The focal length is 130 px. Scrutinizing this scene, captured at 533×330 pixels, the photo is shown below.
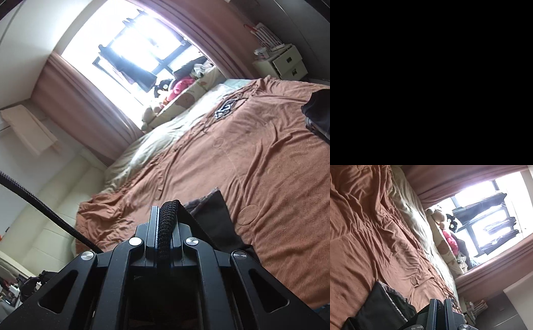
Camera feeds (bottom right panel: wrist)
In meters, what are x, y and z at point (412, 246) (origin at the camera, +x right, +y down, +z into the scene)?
(-0.140, -0.012, 0.959)

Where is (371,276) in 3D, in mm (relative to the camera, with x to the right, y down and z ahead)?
(-212, 95, 425)

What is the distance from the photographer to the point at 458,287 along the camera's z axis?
1.998 m

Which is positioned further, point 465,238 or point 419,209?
point 465,238

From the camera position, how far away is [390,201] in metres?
0.916

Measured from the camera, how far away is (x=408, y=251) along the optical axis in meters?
0.827

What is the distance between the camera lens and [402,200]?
103.1cm

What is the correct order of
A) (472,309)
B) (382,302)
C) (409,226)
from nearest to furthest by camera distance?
1. (382,302)
2. (409,226)
3. (472,309)

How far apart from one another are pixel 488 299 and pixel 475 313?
0.414m

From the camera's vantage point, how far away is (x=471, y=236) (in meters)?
2.337

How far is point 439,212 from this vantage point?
1.780 metres

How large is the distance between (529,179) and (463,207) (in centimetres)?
120.3

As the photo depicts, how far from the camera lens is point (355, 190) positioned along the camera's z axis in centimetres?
49.4

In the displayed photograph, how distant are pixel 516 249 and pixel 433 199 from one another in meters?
1.483

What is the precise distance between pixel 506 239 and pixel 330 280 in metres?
2.549

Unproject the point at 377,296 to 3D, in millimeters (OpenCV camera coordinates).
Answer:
(-173, 151, 375)

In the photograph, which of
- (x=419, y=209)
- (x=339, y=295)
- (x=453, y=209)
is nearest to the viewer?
(x=339, y=295)

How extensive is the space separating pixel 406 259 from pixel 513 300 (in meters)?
2.083

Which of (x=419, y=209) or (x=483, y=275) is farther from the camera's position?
(x=483, y=275)

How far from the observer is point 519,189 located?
1.721m

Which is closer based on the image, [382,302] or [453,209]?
[382,302]

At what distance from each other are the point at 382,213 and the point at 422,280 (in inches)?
18.73

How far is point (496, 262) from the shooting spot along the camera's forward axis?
1.894 m
